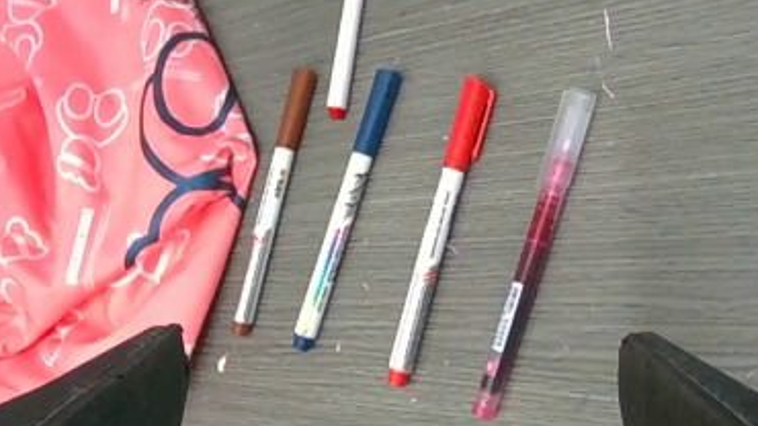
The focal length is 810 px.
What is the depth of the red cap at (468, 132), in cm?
35.1
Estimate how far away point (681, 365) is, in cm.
12.0
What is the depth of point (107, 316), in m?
0.441
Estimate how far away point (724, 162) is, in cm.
30.0
